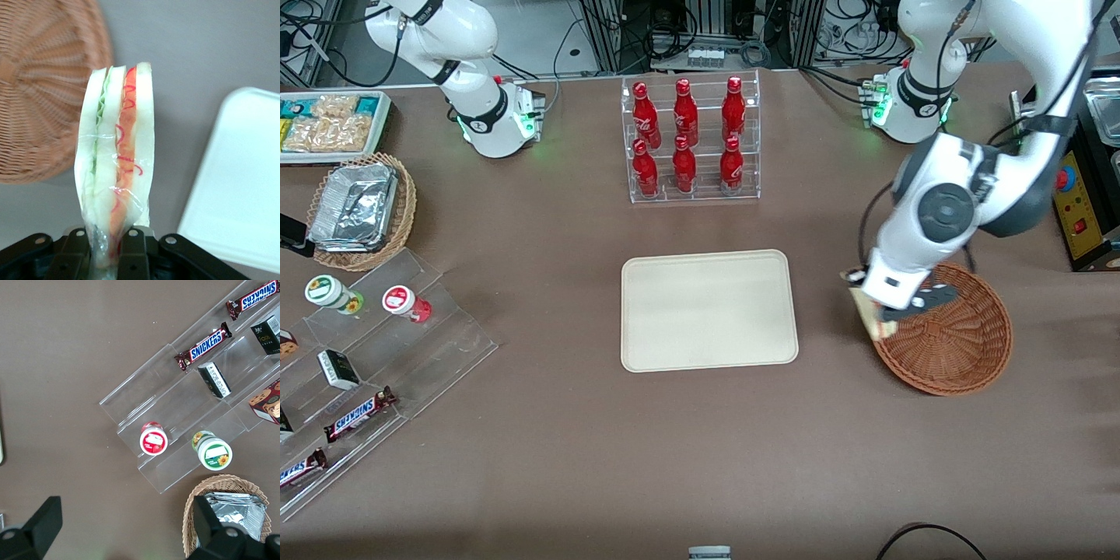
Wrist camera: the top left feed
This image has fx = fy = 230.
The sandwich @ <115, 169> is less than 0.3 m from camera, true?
Yes
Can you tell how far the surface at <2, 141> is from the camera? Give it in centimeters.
Its depth is about 32.4 cm.
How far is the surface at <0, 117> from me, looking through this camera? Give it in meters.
About 0.315 m.
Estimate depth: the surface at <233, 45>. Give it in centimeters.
Looks like 29.0 cm.
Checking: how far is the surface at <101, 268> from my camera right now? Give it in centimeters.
The surface at <101, 268> sits about 11.7 cm away.
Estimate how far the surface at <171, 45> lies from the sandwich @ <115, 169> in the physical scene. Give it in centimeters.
That's roughly 22.0 cm.
